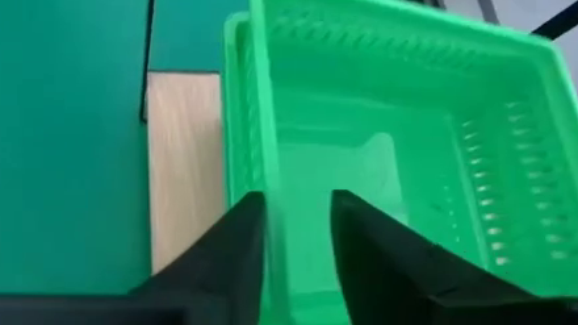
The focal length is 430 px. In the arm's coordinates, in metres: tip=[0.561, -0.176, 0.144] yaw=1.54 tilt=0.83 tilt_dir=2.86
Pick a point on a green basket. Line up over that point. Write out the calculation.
Green basket: pixel (403, 104)
Where the gripper would land: (209, 272)
Offset right in the image ~ 0.091 m
Offset up in the image ~ 0.081 m
Image right, in the arm's axes = (cos(yaw), sin(yaw)) = (cos(1.54), sin(1.54)) = (0.031, 1.000)
Image up, in the arm's axes = (-sin(yaw), cos(yaw)) = (-1.000, 0.031)
Move = offset right * image right + offset up * image up = 0.091 * (0.031, 1.000) + 0.081 * (-1.000, 0.031) = (-0.078, 0.094) m
New position = tip + move = (0.561, -0.176) + (-0.078, 0.094) = (0.483, -0.082) m
Distance to move = sqrt((-0.078)**2 + 0.094**2) = 0.122 m
Lined up already (within 0.02 m)? 0.122 >= 0.02, so no
